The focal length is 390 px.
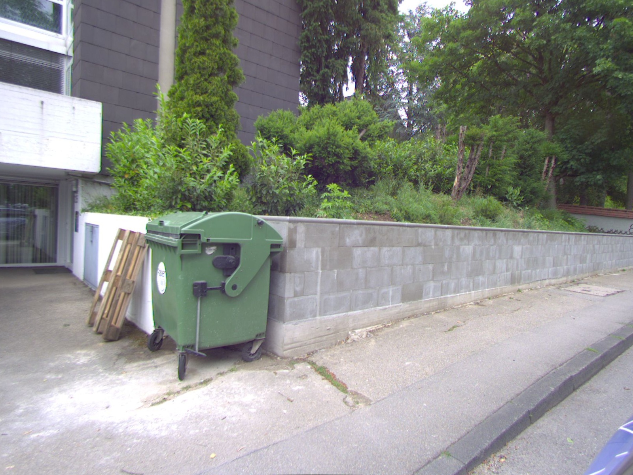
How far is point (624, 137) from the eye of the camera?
17.5 m

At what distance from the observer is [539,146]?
1378 centimetres

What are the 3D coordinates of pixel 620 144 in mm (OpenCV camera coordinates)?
(13544, -3984, 17408)

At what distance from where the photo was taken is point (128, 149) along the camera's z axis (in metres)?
6.45

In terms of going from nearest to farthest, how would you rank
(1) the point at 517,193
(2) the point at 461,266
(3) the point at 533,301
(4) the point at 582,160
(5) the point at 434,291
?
(5) the point at 434,291 → (2) the point at 461,266 → (3) the point at 533,301 → (1) the point at 517,193 → (4) the point at 582,160

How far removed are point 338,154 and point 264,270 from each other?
3676mm

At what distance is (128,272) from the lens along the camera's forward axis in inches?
186

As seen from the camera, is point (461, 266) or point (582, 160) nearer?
point (461, 266)

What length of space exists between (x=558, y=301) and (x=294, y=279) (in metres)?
5.38

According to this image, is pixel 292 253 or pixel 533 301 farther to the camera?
pixel 533 301

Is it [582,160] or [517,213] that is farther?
[582,160]

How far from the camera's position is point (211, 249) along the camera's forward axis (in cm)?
351

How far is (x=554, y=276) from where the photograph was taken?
9074 millimetres

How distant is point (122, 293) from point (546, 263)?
838 cm

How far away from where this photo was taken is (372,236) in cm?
489

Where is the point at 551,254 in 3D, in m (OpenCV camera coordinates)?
(5.31, 0.37, 8.86)

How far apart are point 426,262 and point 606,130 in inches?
626

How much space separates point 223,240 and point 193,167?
161 cm

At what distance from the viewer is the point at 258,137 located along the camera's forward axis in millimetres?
5686

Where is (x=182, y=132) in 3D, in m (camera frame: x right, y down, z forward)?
(-1.83, -1.39, 5.39)

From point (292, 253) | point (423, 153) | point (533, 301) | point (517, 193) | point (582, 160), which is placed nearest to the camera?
point (292, 253)

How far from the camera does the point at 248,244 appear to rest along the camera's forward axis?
362cm

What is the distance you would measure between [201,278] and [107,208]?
464cm
